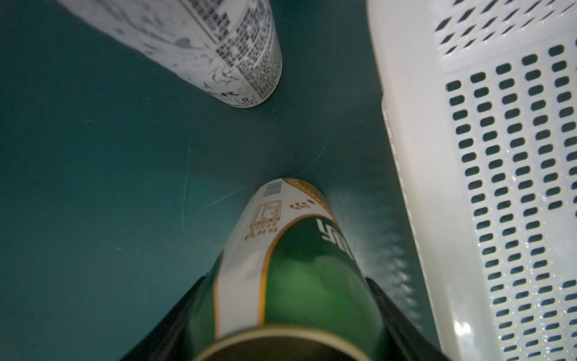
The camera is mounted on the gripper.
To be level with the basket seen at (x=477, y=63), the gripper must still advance 8.5 cm.
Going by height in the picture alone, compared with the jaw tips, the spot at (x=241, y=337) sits lower.
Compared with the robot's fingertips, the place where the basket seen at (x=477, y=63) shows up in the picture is higher.
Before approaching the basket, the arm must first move 12.5 cm to the right and 8.9 cm up.
